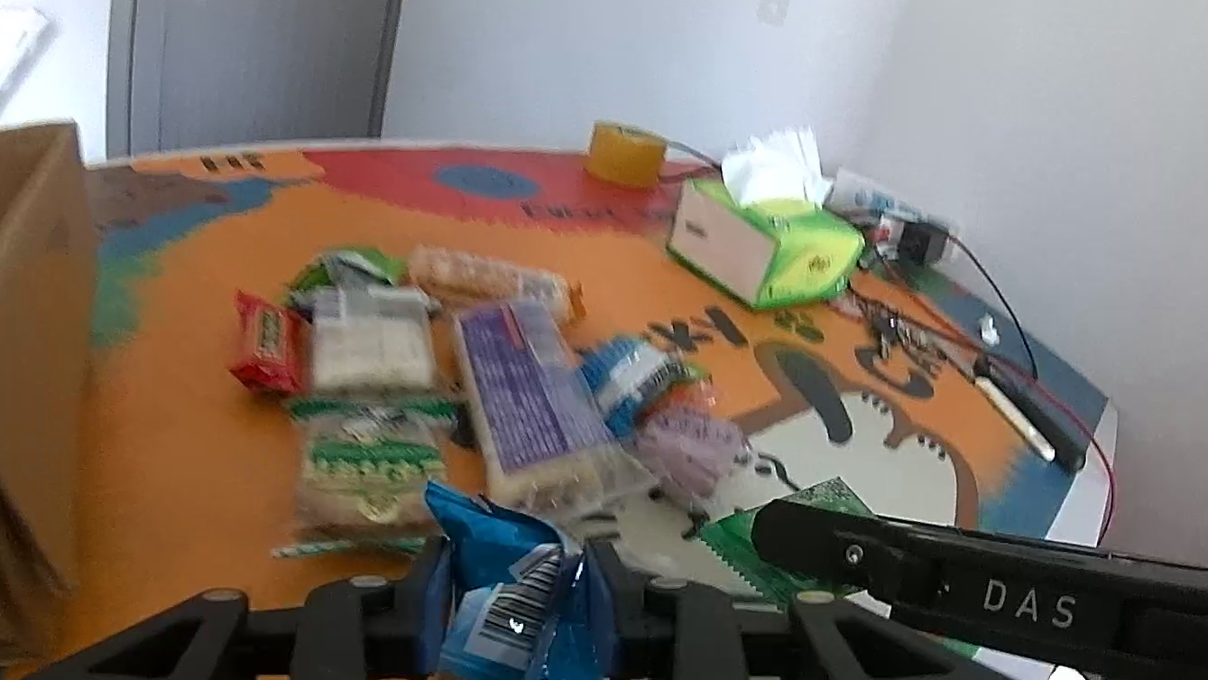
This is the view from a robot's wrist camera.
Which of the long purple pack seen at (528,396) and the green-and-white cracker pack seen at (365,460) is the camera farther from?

the long purple pack

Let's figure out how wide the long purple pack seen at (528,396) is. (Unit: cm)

4.4 centimetres

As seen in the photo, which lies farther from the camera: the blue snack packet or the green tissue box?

the green tissue box

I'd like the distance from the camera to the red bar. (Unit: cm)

25.0 centimetres

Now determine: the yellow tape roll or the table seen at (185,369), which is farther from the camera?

the yellow tape roll

